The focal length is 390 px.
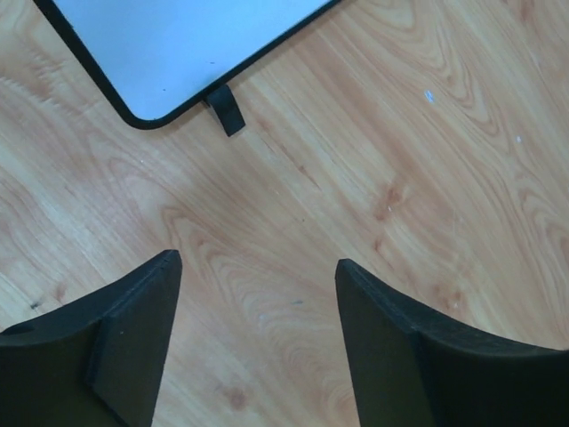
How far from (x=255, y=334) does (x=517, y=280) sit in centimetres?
20.9

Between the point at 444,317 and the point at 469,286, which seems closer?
the point at 444,317

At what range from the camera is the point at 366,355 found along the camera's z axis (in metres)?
0.107

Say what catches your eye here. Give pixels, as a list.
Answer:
- whiteboard [177,44]

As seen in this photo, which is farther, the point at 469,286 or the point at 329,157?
the point at 469,286

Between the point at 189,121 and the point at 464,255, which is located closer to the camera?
the point at 189,121

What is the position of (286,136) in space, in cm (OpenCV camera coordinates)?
(0.1, -5.0, 25.2)

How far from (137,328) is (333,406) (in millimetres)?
214

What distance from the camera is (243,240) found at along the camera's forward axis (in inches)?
9.72

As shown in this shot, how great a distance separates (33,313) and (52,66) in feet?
0.475

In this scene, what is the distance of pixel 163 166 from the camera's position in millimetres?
231

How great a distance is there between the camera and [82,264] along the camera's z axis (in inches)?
8.68

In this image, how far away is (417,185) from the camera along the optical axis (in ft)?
0.917

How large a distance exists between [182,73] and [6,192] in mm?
124

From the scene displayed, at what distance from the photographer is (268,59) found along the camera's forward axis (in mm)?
246

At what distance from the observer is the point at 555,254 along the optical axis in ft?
1.036

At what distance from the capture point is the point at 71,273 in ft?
0.719

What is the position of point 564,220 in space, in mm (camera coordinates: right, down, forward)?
(221, 5, 316)
